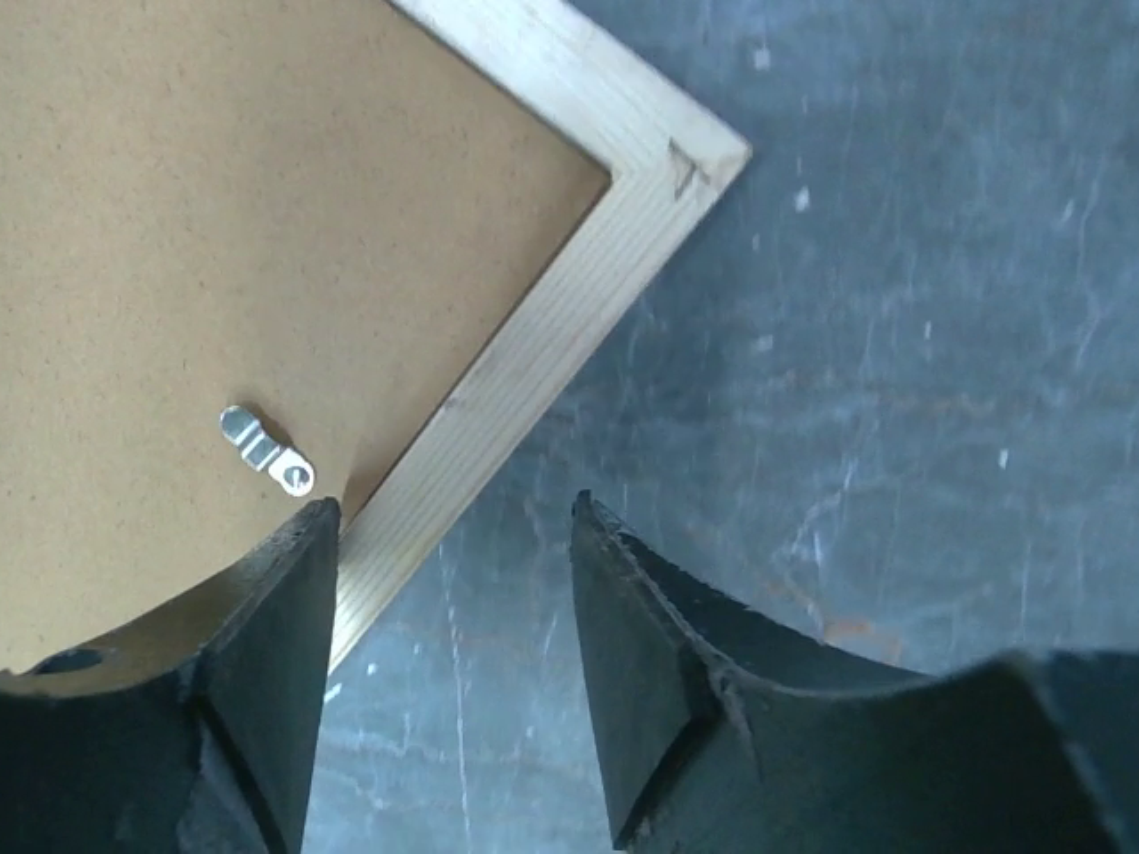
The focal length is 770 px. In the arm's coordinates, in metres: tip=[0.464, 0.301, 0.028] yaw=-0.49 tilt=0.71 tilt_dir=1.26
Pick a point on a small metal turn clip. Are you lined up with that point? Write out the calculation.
Small metal turn clip: at (271, 458)
Going straight down, the gripper lands at: (462, 503)
Error right in the image ≈ -0.040 m
Error up in the image ≈ 0.008 m
Image right, in the arm's axes = (cos(yaw), sin(yaw)) = (cos(-0.49), sin(-0.49)) = (0.882, -0.471)
Image up, in the arm's axes = (-sin(yaw), cos(yaw)) = (0.471, 0.882)
Move = error right × image right + error up × image up = -0.040 × (0.882, -0.471) + 0.008 × (0.471, 0.882) = (-0.032, 0.026) m
New position = tip + move = (0.464, 0.301) + (-0.032, 0.026) = (0.432, 0.327) m
Distance to move = √((-0.032)² + 0.026²) = 0.041 m
Lined up (within 0.02 m)? 0.041 ≥ 0.02, so no
